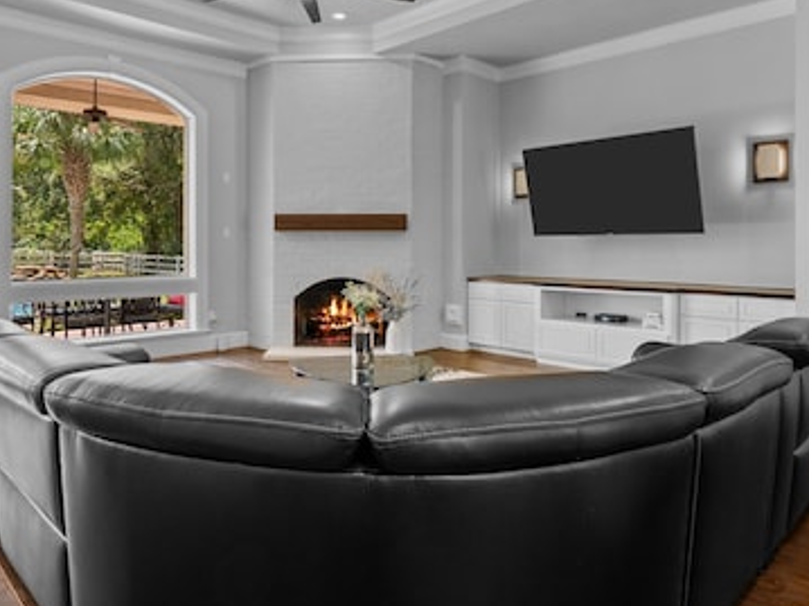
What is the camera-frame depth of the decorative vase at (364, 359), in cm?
393.6
